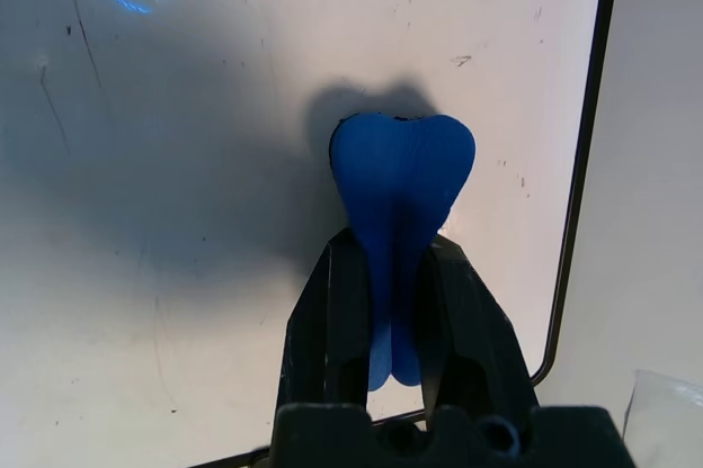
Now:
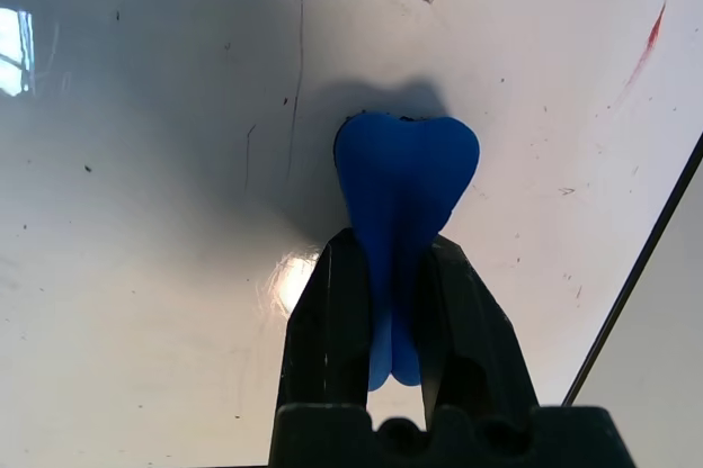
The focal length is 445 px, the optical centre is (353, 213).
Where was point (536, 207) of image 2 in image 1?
hidden
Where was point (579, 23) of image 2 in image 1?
out of view
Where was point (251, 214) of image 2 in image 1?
[112, 219]
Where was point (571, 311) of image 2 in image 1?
[516, 239]
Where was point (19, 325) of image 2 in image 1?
out of view
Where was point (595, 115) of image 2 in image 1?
[461, 20]
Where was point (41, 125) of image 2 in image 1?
out of view
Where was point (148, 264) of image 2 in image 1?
[21, 297]
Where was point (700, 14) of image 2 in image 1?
out of view
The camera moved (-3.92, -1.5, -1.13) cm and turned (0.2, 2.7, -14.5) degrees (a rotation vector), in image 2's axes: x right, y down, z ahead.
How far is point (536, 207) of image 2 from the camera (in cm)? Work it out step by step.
Match in image 1: hidden, so can't triangulate
Depth ≈ 15.0 cm
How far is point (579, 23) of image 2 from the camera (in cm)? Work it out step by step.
Match in image 1: out of view, so can't triangulate
Depth ≈ 12.7 cm
